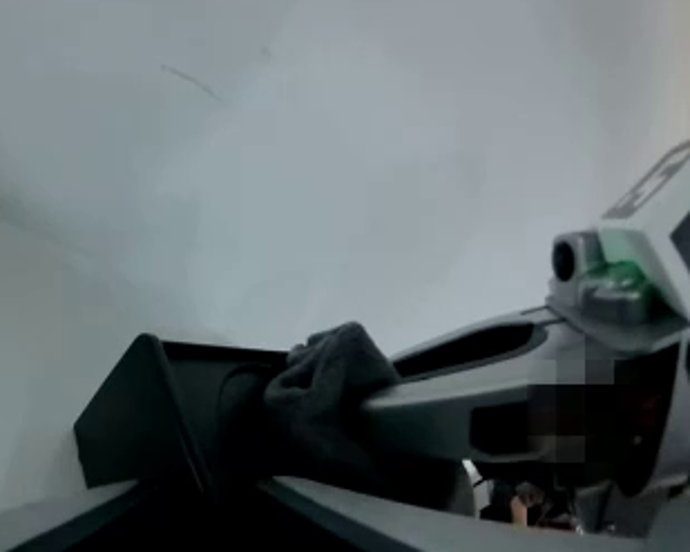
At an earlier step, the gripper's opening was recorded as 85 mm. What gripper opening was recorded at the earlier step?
85 mm
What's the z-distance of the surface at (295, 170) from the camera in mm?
318
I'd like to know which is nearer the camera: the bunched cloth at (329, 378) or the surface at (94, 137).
bunched cloth at (329, 378)
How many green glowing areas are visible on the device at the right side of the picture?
One
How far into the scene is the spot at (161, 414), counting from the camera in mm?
93
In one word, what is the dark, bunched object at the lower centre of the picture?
Cloth
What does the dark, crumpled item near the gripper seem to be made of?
Soft fabric
